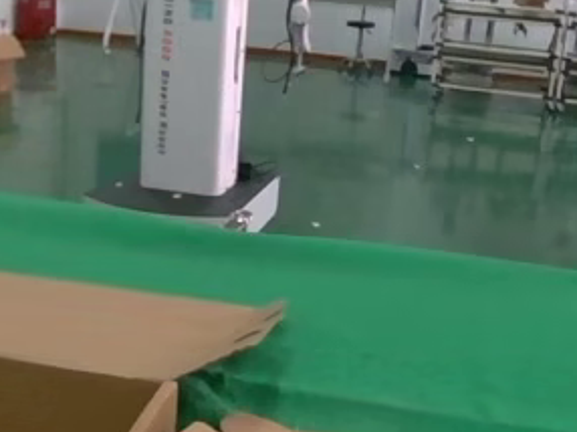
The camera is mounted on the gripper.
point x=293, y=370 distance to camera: 57.4 cm
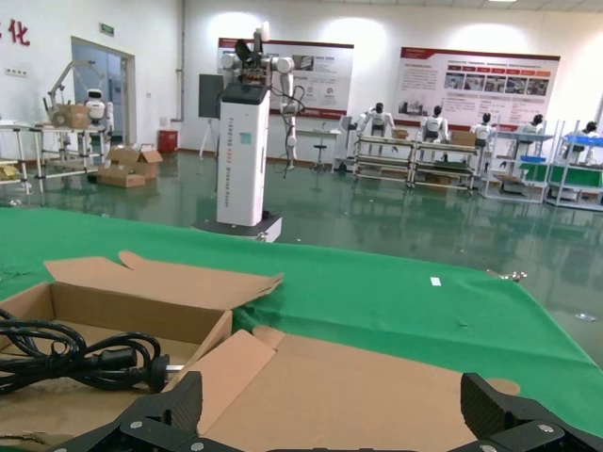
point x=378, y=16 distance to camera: 588.3 cm
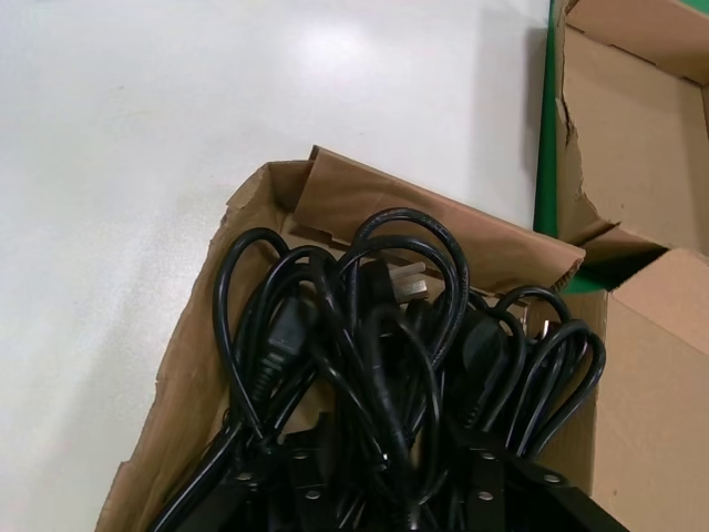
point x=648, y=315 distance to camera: 29.1 cm
